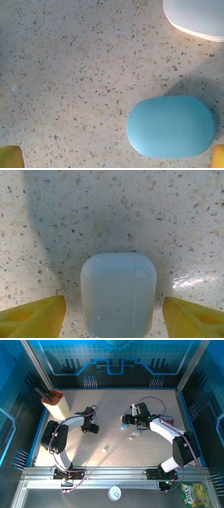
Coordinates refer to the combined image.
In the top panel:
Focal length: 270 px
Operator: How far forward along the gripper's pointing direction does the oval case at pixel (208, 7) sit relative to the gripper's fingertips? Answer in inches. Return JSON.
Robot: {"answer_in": 4.2}
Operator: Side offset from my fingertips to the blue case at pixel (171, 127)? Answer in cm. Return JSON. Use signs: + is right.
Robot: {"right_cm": 3.6}
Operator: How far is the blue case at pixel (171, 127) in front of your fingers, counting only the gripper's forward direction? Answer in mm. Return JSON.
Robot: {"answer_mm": 71}
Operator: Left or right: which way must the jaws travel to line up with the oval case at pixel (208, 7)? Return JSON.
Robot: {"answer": "right"}
